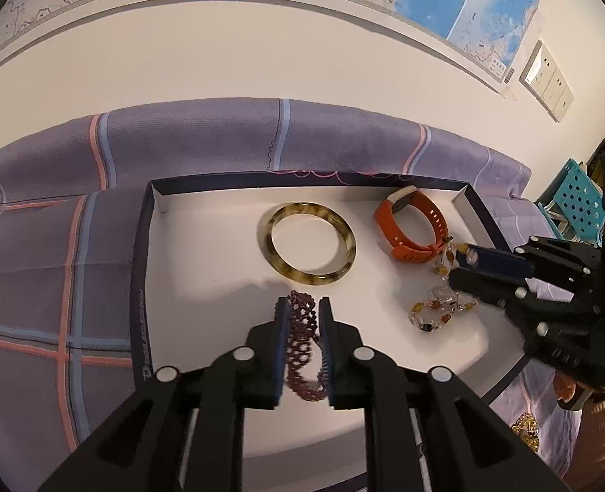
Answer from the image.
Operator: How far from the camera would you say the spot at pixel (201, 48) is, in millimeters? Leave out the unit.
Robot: 142
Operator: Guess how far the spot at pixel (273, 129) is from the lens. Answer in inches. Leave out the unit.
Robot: 8.0
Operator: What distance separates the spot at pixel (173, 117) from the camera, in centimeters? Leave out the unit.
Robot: 16.9
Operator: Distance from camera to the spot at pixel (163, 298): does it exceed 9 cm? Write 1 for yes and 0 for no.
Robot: 1
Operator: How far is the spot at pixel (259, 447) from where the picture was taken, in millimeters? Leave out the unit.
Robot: 96
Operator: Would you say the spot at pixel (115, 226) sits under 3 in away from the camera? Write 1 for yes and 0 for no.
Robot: 0
